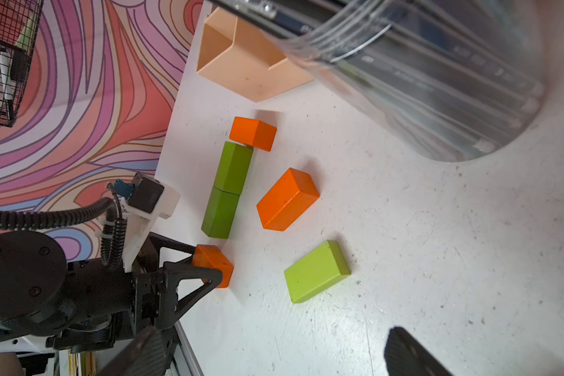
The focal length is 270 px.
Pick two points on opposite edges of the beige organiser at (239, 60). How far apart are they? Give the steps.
True size ≈ 13.0 cm
Opposite edges: (202, 37), (296, 86)
Apparent size = √((296 - 202)² + (86 - 37)²) = 106 px
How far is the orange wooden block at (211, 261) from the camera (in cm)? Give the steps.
True size ≈ 6.3 cm
Opposite edges: (196, 247), (230, 278)
Apparent size = √((230 - 196)² + (278 - 247)²) = 46 px
Distance = focal length · true size / apparent size = 270 · 6.3 / 46 = 37.0 cm
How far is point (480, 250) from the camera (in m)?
0.164
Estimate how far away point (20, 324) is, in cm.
21.3
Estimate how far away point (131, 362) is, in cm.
7.6
